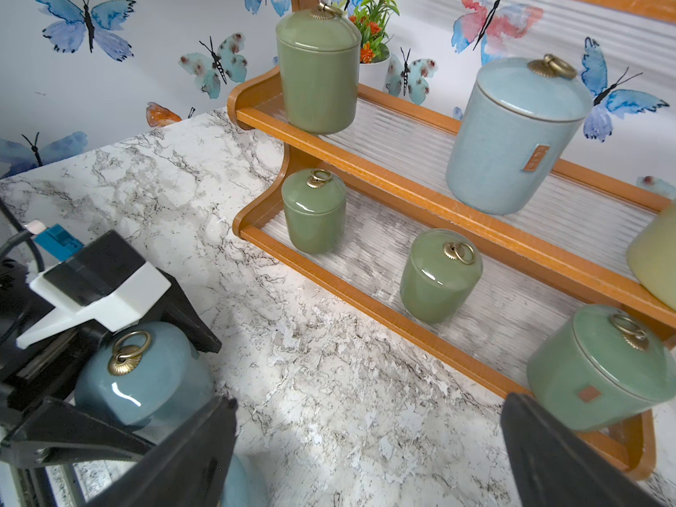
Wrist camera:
Query: What is the Euclidean distance between the point at (x=284, y=385) and the point at (x=393, y=437) in millimetres? Just the number.
Result: 116
Query: Checking: how far is the point at (x=443, y=453) from my camera right now in millimetres? Just the number.
Result: 260
Query: In three-dimensional space, how far apart are the point at (x=443, y=453) and the point at (x=646, y=486) in millimetres? Just the number.
Result: 194
Query: depth check: the point at (x=653, y=365) vs the point at (x=553, y=304), which is farther
Result: point at (x=553, y=304)
Query: Report the depth value at the point at (x=284, y=385). In millimetres, please. Just the number.
Result: 296
Query: How much distance separates the camera from the point at (x=393, y=437) in millimetres? Just the number.
Result: 269
Query: What's the distance between the point at (x=49, y=476) and the point at (x=653, y=365) in millimetres? Just the number.
Result: 492
